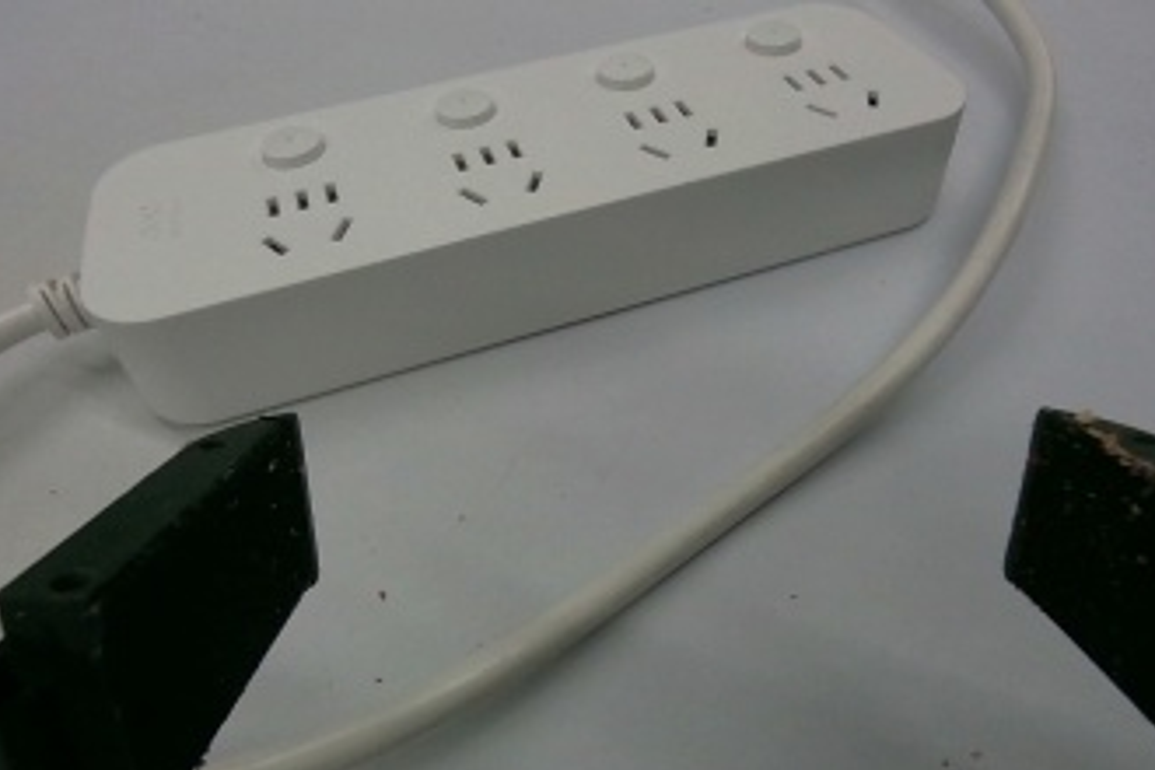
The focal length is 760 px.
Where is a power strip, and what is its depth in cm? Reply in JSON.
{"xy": [526, 194], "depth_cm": 16.3}
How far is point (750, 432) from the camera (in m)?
0.159
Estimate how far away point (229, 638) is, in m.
0.075
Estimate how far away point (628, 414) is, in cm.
16.3
